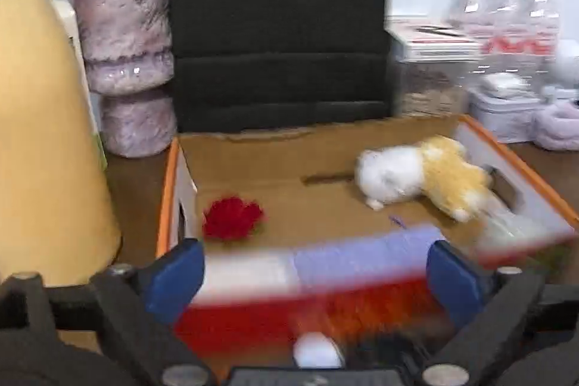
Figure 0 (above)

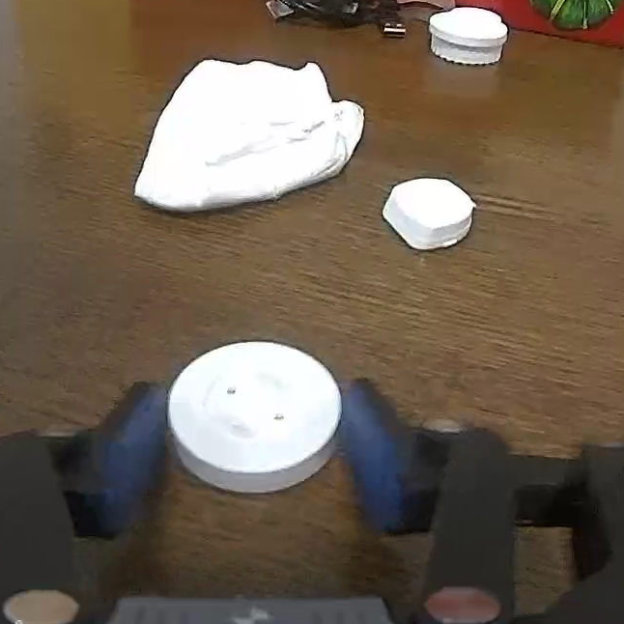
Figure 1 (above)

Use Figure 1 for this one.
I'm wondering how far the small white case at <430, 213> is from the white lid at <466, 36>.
15.1cm
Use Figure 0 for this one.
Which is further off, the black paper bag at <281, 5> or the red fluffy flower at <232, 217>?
the black paper bag
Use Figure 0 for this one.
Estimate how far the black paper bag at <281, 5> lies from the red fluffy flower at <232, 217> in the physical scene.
24.3cm
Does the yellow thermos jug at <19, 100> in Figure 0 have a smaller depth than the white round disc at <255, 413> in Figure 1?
nope
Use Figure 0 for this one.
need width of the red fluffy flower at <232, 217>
5.6cm
